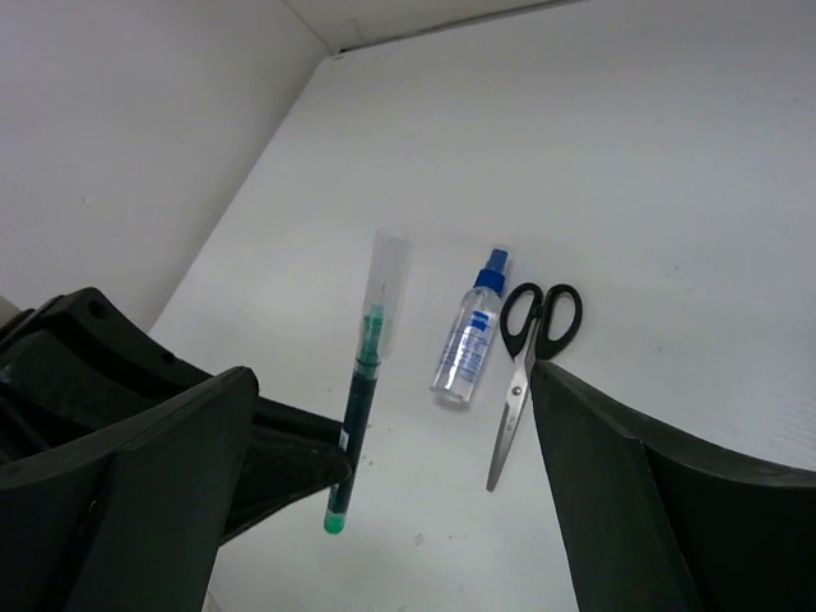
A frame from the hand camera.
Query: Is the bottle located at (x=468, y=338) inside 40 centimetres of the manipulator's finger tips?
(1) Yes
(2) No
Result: 1
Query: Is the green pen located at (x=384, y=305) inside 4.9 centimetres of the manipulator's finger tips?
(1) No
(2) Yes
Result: 2
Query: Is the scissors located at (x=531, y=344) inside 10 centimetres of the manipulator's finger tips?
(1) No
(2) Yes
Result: 1
